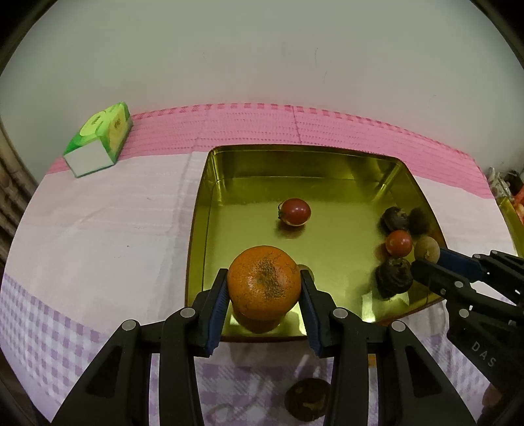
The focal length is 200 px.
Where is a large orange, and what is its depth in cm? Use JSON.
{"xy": [262, 275], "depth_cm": 9.7}
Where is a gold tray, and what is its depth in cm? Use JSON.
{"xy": [348, 188], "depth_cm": 23.5}
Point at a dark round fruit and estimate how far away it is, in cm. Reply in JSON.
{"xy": [393, 219], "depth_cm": 19.0}
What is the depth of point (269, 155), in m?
0.209
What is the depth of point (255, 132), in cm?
29.2
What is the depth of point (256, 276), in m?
0.097
